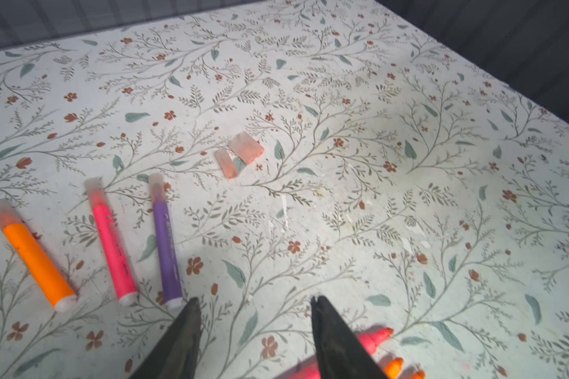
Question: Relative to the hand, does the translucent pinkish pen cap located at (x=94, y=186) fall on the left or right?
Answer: For the translucent pinkish pen cap located at (x=94, y=186), it's left.

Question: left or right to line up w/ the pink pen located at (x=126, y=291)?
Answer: Should be left.

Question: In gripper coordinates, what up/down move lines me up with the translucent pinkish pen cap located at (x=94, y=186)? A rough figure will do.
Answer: In the gripper's own frame, the vertical correction needed to align with the translucent pinkish pen cap located at (x=94, y=186) is 22 mm down.

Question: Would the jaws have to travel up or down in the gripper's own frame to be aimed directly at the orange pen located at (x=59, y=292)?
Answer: In the tool frame, the vertical direction toward the orange pen located at (x=59, y=292) is down.

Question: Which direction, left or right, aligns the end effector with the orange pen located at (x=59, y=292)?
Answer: Looks like left.

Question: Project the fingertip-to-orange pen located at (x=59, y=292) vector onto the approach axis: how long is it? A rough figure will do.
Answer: 67 mm forward.

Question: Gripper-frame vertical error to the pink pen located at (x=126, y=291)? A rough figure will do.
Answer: The gripper's vertical error to the pink pen located at (x=126, y=291), expressed in its own frame, is 74 mm down.

